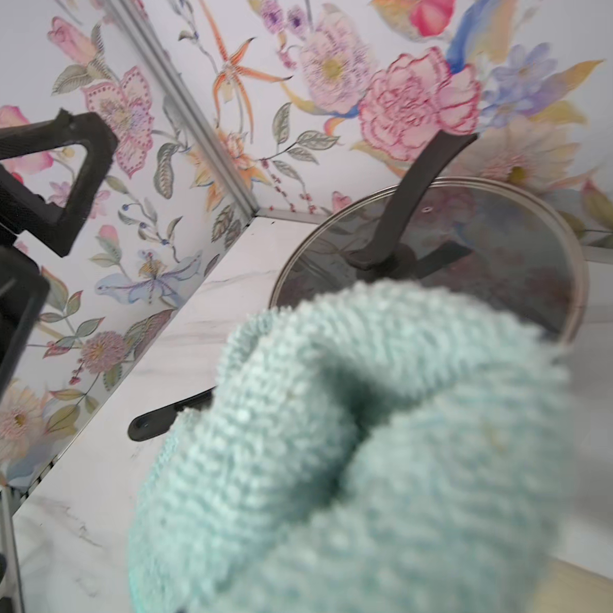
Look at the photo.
1. What direction, left or right, puts the gripper in line with the handle at x=447, y=145?
right
2. In the wrist cam view, is the handle at x=447, y=145 up or down from where the gripper points, and by how much?
up: 62 mm
3. how far ahead along the gripper direction is the handle at x=447, y=145
around 286 mm
